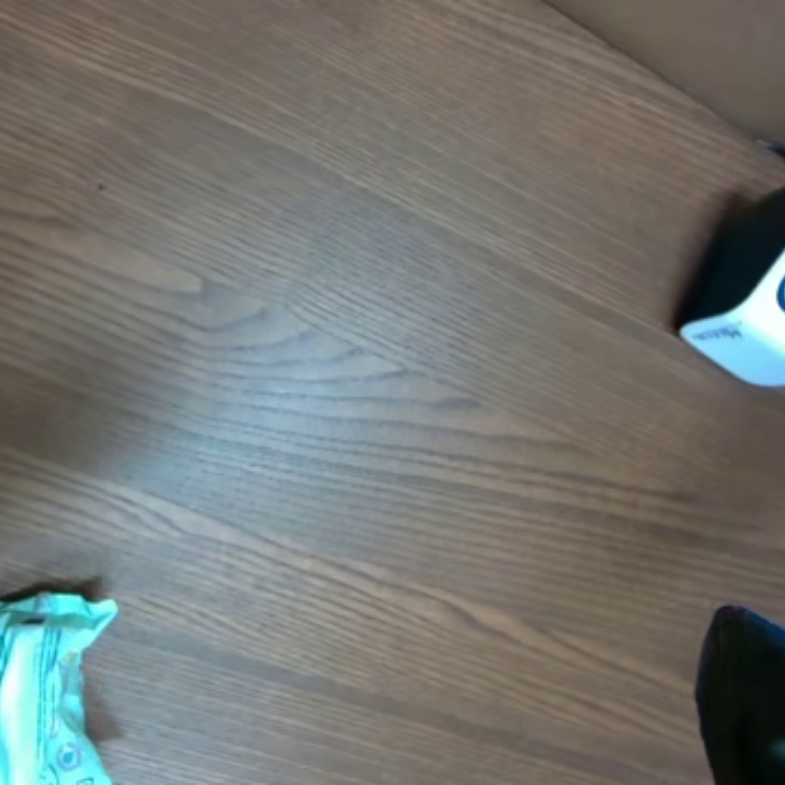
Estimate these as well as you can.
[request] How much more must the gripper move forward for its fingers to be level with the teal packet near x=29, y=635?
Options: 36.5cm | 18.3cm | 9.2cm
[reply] 18.3cm
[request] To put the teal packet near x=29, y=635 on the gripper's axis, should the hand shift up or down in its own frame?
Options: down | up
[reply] down
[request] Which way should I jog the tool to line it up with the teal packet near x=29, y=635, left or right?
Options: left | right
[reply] left
